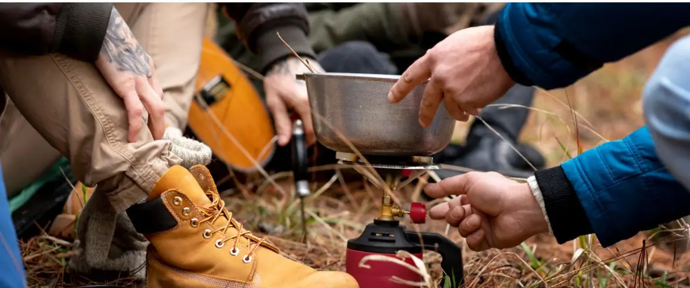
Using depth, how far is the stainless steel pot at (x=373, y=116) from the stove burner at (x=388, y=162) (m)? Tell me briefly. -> approx 0.08 m
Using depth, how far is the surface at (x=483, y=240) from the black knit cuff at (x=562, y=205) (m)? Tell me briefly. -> approx 0.13 m
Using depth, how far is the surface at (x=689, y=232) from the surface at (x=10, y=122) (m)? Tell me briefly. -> approx 0.94 m
